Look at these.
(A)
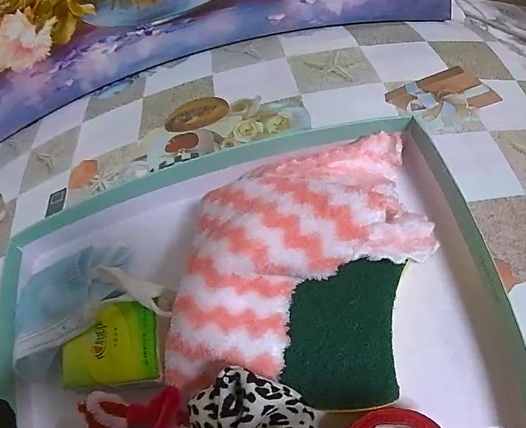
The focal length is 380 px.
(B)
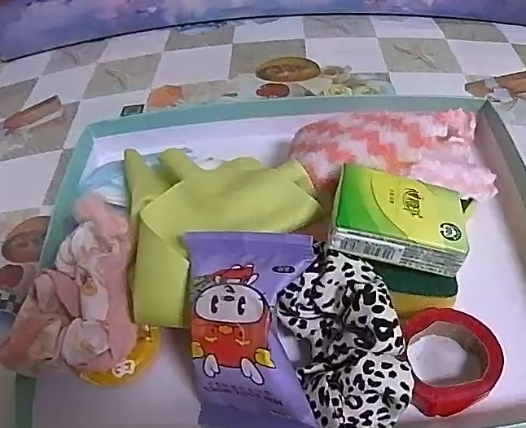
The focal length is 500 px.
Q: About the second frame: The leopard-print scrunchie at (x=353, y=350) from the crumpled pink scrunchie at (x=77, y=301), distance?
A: 13.5 centimetres.
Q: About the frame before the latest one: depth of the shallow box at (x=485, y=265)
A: 16.9 centimetres.
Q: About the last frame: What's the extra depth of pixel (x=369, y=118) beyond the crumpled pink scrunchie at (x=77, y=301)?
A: 4.0 centimetres.
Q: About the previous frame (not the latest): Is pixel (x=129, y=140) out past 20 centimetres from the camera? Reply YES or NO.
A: YES.
